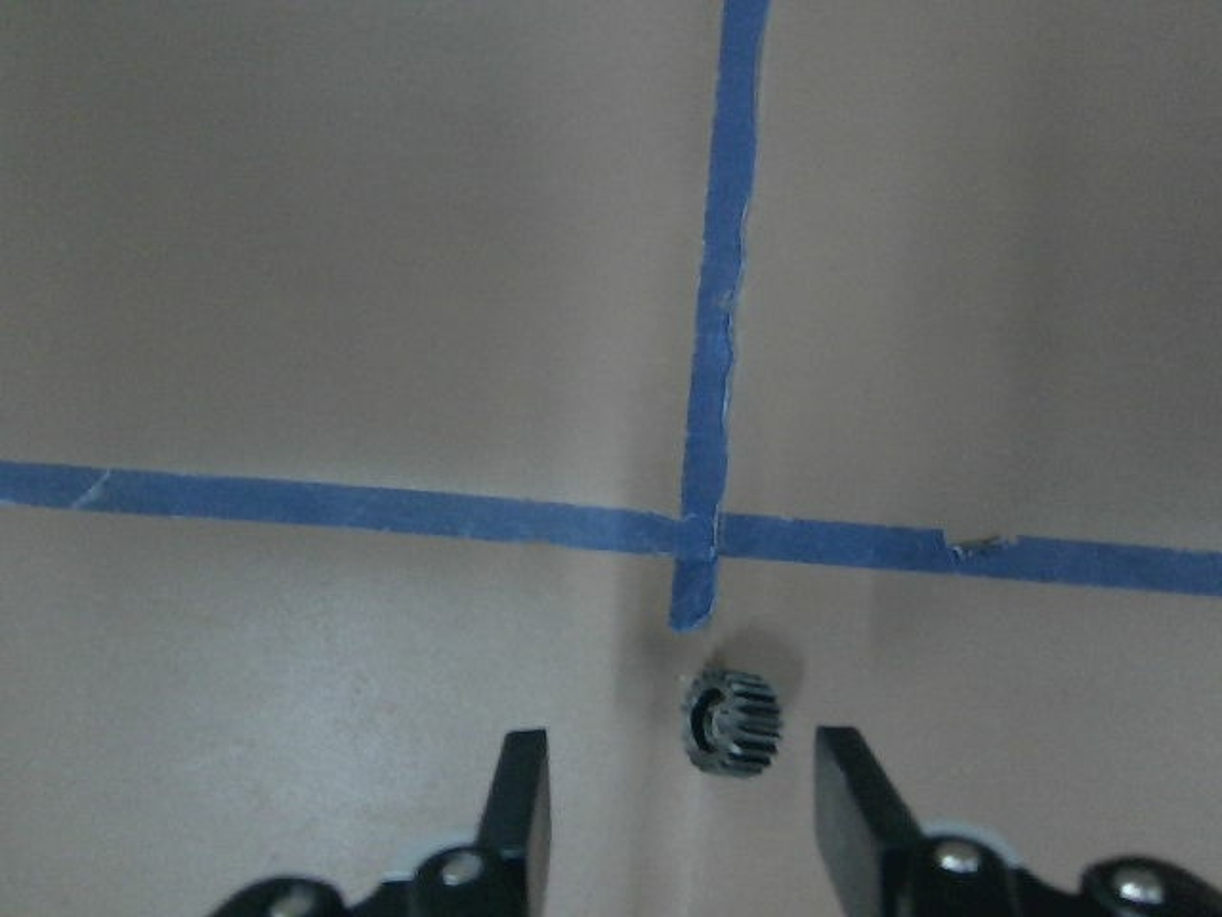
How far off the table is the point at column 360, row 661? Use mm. Approximately 0 millimeters.
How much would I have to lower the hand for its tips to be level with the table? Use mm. Approximately 44 millimeters.
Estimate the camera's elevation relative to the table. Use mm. Approximately 201 millimeters.
